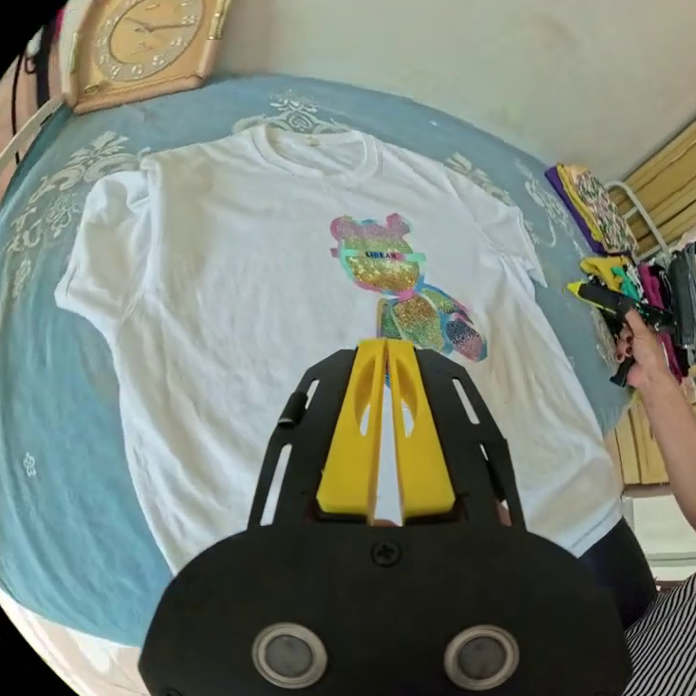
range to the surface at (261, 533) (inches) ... 2.0
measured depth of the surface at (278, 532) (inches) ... 2.0
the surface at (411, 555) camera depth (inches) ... 1.8
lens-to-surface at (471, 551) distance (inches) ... 1.7
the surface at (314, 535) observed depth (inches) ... 2.0
